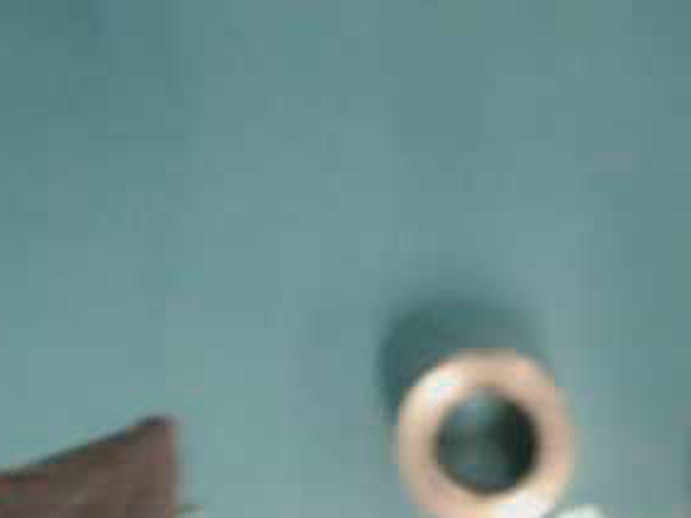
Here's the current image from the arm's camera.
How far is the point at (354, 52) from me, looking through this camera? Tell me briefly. The camera is 221mm from the point at (354, 52).
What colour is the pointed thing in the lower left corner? It is a dull brown.
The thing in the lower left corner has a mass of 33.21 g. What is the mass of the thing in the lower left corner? Its mass is 33.21 g.
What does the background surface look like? It is a plain blue-green surface.
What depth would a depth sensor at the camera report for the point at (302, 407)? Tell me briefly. It's 224mm away.
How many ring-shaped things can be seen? There is one ring-shaped thing.
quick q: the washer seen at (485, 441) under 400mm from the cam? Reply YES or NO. YES.
